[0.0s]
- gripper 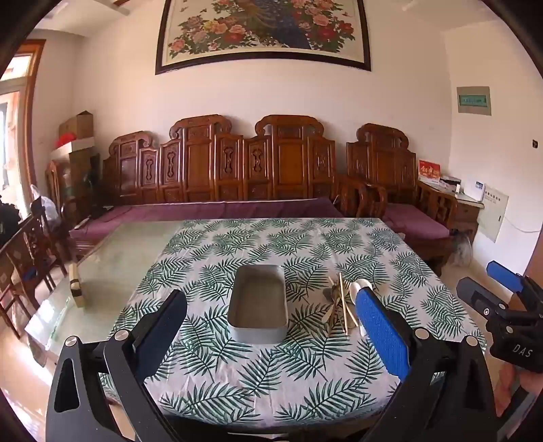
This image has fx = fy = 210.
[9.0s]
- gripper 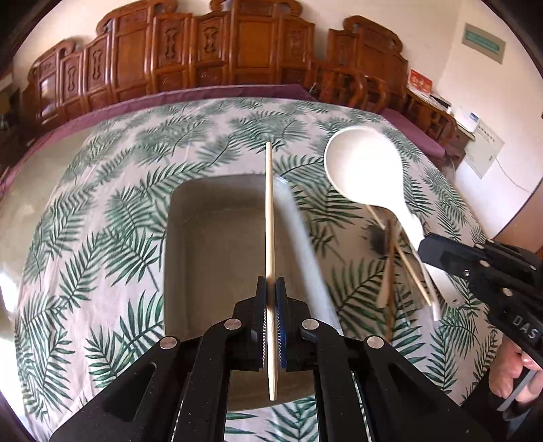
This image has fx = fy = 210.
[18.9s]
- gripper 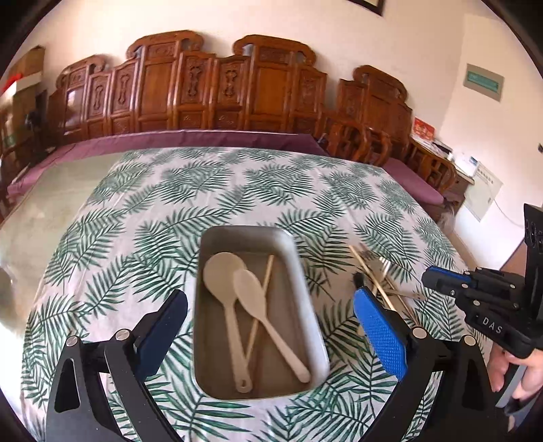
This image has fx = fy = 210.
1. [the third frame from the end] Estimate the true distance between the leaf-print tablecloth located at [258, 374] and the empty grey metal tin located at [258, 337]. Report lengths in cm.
It comes to 8 centimeters.
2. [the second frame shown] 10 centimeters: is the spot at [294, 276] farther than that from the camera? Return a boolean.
True
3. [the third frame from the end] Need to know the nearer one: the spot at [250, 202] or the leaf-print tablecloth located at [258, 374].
It's the leaf-print tablecloth located at [258, 374].
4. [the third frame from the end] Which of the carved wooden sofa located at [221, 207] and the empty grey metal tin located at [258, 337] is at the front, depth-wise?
The empty grey metal tin.
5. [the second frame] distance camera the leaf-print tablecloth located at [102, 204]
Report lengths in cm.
Depth: 23 centimeters.
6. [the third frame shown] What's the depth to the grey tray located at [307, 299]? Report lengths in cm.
21 centimeters.
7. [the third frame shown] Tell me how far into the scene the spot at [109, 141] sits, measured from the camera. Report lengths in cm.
Roughly 86 centimeters from the viewpoint.
